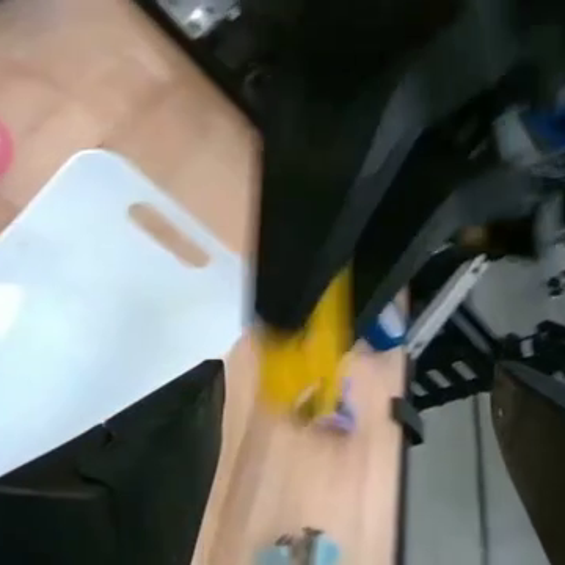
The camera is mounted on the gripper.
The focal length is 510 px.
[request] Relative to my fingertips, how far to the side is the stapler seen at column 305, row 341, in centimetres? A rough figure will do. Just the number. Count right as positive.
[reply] -1
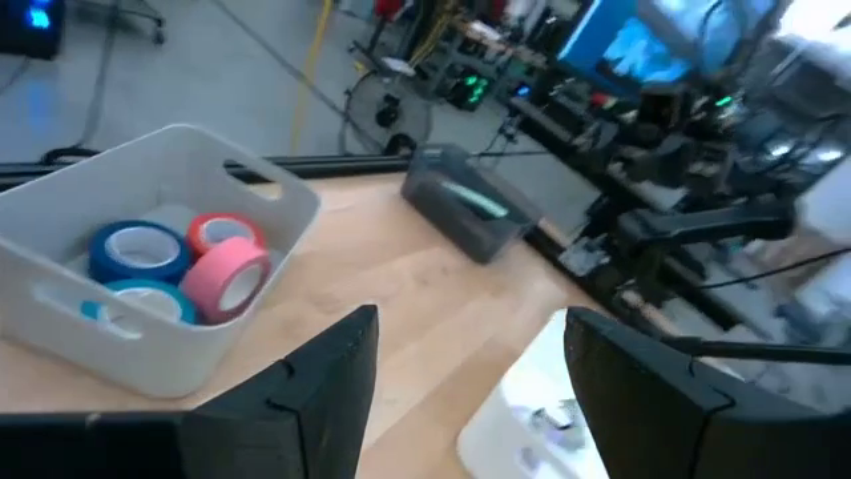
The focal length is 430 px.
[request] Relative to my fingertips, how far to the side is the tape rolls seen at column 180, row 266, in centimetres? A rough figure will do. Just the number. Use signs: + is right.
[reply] -20
